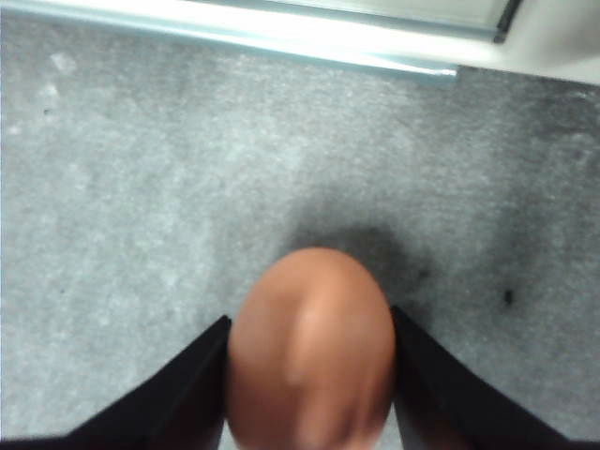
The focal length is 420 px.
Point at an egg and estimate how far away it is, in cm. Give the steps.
Pixel: (311, 346)
Edge pixels: (228, 349), (395, 349)
Apparent span = 395 - 228 = 167 px
Real span ~ 3.8 cm
Depth = focal length * real span / apparent span = 420 * 3.8 / 167 = 9.6 cm
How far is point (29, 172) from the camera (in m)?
0.155
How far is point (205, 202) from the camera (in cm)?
14.0
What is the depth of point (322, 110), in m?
0.135
